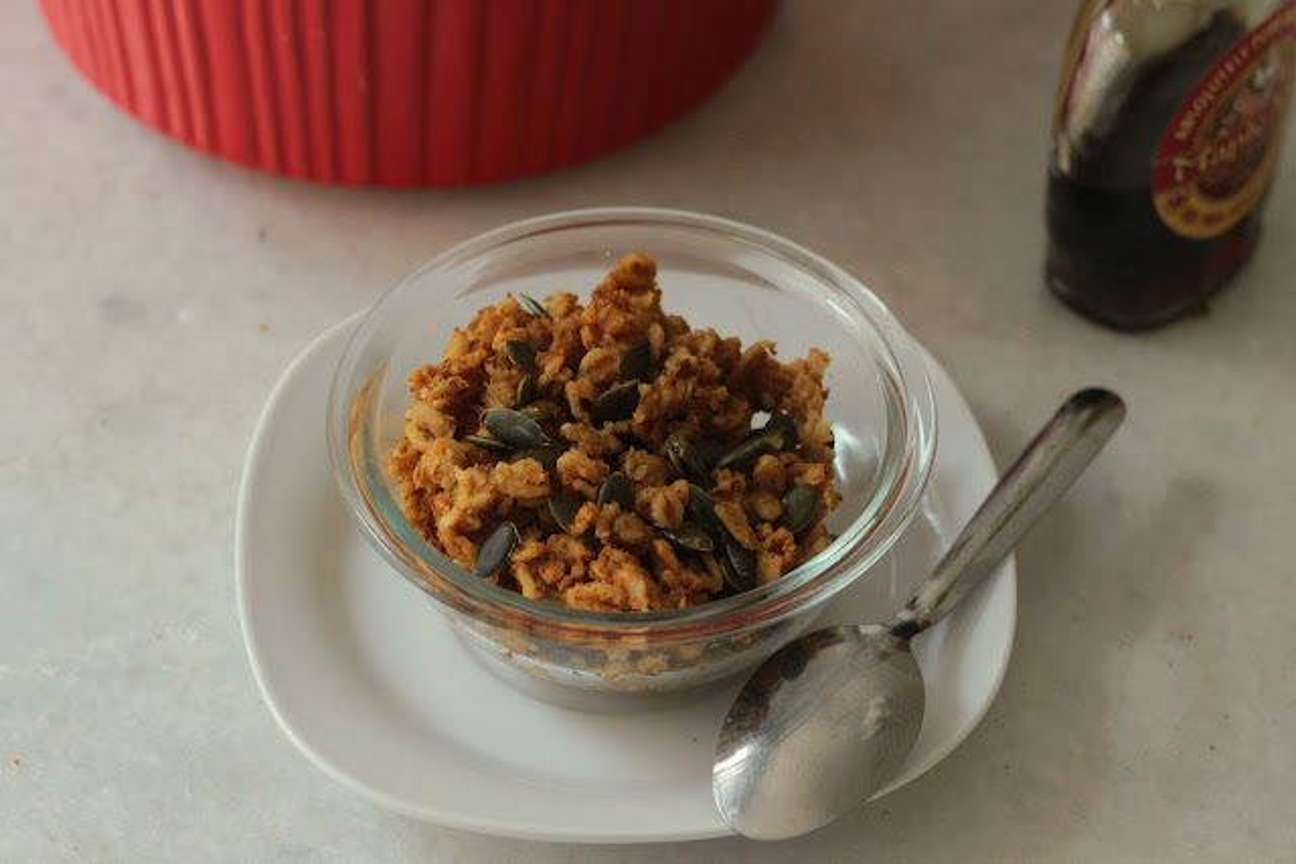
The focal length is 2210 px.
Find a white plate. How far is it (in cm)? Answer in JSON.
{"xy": [497, 731], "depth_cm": 45.7}
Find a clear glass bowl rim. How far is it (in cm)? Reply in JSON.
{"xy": [673, 620], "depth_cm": 42.3}
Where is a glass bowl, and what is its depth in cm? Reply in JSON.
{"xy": [711, 300], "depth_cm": 52.0}
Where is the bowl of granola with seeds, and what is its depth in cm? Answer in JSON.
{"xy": [630, 440], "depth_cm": 46.0}
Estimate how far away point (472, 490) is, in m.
0.438
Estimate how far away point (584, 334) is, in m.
0.464
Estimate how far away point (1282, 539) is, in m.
0.521
